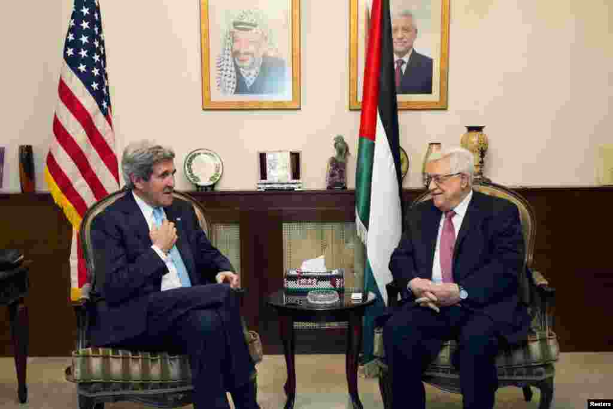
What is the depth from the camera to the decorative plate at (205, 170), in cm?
449.2
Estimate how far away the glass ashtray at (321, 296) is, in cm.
335.5
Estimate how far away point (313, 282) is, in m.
3.54
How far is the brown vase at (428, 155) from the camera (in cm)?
441.0
